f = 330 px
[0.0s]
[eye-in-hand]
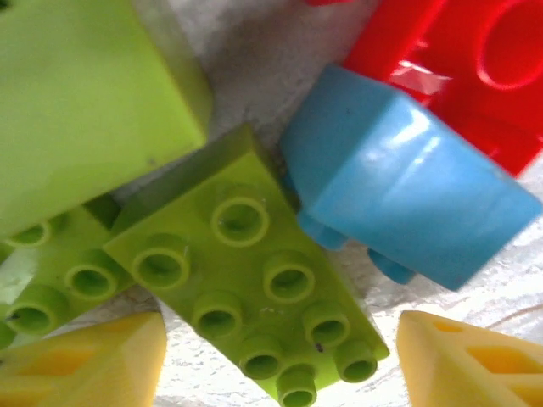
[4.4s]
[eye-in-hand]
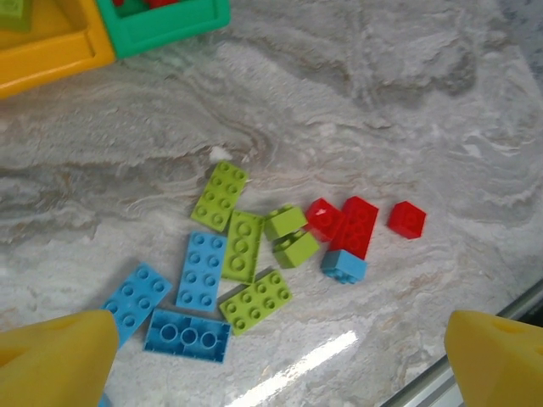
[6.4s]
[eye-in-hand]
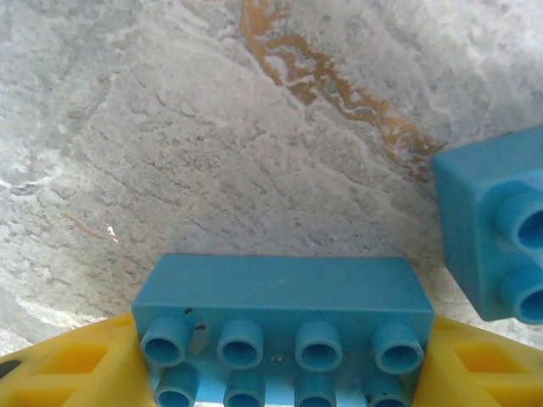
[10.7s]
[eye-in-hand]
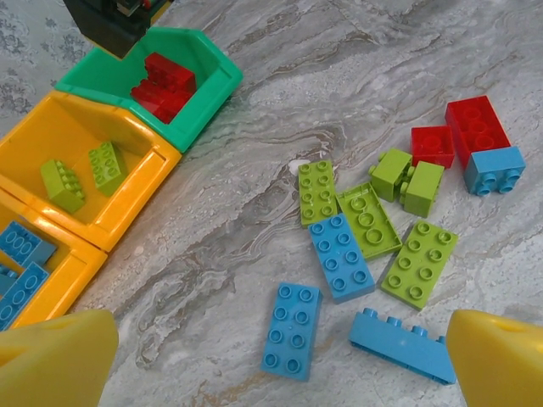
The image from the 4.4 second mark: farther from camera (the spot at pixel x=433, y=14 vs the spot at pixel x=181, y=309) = the spot at pixel x=433, y=14
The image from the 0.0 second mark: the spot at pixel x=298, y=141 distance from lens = 5.9 cm
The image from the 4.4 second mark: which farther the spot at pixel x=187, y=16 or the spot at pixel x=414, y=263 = the spot at pixel x=414, y=263
